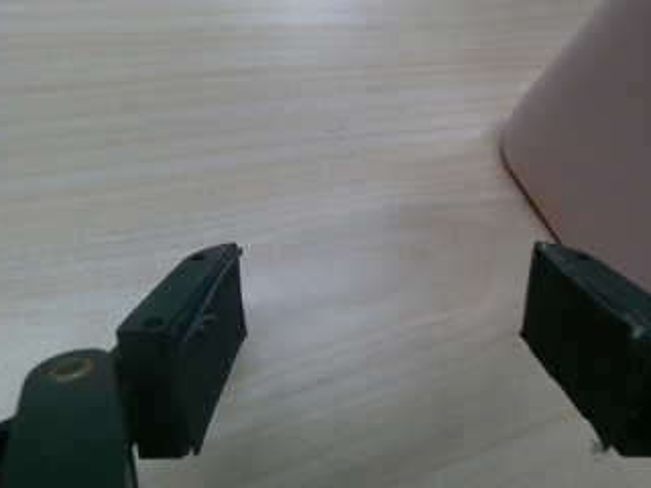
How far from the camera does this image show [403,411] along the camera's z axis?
12.8 cm

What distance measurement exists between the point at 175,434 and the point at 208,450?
2.12 inches

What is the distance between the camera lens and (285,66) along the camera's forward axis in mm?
162

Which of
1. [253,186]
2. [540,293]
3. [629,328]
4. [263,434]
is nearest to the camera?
[629,328]

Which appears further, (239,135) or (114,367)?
(239,135)

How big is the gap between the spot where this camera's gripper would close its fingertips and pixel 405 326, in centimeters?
3.2

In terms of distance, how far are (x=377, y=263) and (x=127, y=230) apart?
0.077 m

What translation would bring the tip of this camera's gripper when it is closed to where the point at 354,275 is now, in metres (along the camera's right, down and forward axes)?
(-0.005, 0.002, 0.027)

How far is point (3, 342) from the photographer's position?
11.7cm

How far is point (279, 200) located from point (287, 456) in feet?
0.249

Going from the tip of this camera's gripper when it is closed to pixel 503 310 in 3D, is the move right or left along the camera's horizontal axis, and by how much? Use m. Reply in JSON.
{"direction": "right", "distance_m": 0.045}

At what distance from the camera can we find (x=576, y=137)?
133 millimetres

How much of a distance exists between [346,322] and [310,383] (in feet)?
0.068

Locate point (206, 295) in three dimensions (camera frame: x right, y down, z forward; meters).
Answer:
(-0.022, 0.009, 0.081)

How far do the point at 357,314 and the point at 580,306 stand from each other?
0.069 m

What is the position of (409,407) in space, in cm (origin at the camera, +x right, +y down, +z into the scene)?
(2.5, 4.8, 12.9)

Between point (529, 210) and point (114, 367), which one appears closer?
point (114, 367)

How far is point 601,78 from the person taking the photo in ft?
0.392

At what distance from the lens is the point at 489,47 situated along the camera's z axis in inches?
7.23

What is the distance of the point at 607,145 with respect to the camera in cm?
12.5

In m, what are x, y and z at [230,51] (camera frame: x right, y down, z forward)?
(-0.034, -0.069, 0.159)

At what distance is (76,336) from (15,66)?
0.295 ft

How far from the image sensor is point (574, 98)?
0.129 meters

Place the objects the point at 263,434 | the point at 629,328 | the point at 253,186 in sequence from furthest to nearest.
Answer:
the point at 253,186
the point at 263,434
the point at 629,328

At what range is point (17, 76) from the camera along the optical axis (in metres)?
0.142

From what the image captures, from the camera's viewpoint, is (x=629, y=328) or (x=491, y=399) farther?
(x=491, y=399)

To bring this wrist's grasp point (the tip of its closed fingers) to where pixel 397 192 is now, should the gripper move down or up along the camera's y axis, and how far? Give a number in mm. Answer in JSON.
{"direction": "up", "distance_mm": 25}
